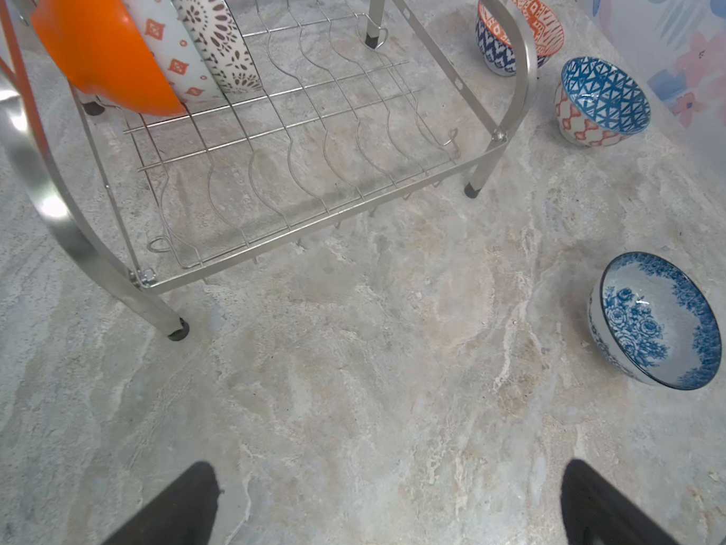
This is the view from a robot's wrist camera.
How far away from the viewer does the plain orange bowl seen at <99, 42> sit? In mm, please. Roughly is fine.
Answer: 238 millimeters
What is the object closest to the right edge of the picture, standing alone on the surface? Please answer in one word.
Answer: Bowl
How far do you reckon the dish rack seen at <48, 202> is from the plain orange bowl seen at <99, 42>? In mm, please. Roughly is fine.
Answer: 127 millimeters
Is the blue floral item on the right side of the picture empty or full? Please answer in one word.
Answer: Empty
Nearer to camera: pixel <648, 495>, or the dish rack seen at <48, 202>?
Answer: the dish rack seen at <48, 202>
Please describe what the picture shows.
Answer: The picture shows a metal dish rack holding several bowls in its upper left part, with further patterned bowls resting on a mottled grey and beige surface to the right and two dark gripper fingers at the bottom edge.
Say which is nearer to the lens: pixel <83, 42> or pixel <402, 262>.
Answer: pixel <83, 42>
